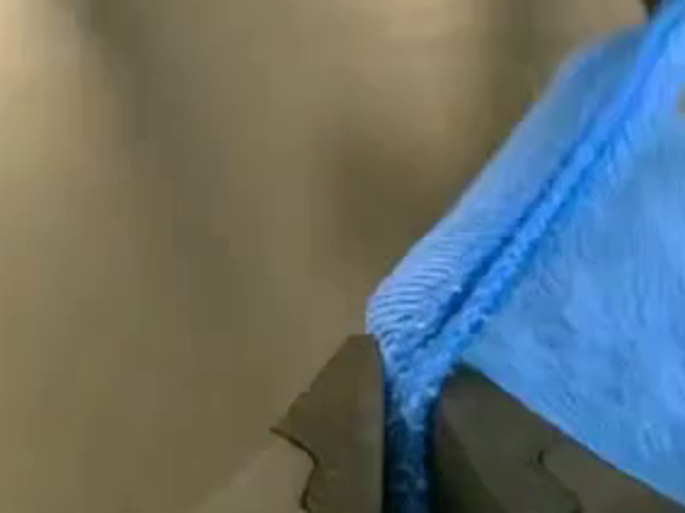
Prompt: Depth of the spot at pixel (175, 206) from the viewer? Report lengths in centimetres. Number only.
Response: 21.5

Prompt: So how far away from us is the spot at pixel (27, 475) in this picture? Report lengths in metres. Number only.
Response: 0.177

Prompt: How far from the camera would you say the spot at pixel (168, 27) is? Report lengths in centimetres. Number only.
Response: 26.1

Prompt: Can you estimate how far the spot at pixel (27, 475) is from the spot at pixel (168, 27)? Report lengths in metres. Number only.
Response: 0.153

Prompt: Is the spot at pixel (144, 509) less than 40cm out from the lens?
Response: yes

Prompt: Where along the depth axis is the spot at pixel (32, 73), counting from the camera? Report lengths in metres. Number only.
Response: 0.258

